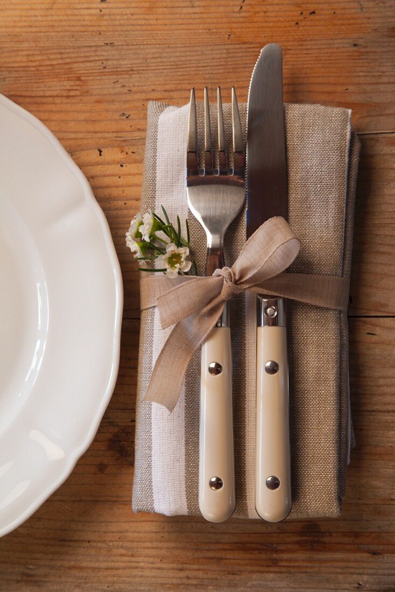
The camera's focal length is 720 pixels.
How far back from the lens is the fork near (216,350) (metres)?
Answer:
0.34 metres
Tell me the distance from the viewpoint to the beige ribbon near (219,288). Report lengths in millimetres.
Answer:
337 millimetres
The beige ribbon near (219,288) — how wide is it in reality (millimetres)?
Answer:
14 millimetres
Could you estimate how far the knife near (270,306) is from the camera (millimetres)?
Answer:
343 millimetres
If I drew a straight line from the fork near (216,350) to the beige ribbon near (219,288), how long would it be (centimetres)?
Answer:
3 centimetres
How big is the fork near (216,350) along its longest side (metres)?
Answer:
0.20 metres
